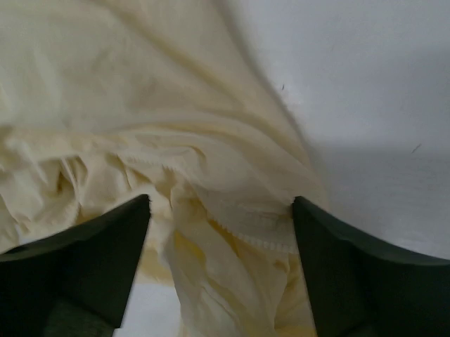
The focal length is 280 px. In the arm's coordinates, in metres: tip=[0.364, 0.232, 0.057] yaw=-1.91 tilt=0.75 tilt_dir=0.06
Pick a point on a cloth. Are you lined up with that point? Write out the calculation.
Cloth: pixel (131, 97)
Spot straight below the gripper: (224, 198)
Offset right in the picture ≈ -0.042 m
Offset up in the picture ≈ 0.055 m
Picture right, in the arm's axes = (cos(yaw), sin(yaw)) = (cos(-1.91), sin(-1.91)) = (-0.333, -0.943)
Picture up, in the arm's axes = (-sin(yaw), cos(yaw)) = (0.943, -0.333)
Move = offset right · picture right + offset up · picture up = -0.042 · (-0.333, -0.943) + 0.055 · (0.943, -0.333) = (0.066, 0.021) m
New position = tip + move = (0.364, 0.232) + (0.066, 0.021) = (0.430, 0.253) m
Distance to move = √(0.066² + 0.021²) = 0.069 m
Lined up (within 0.02 m)? 0.069 ≥ 0.02, so no
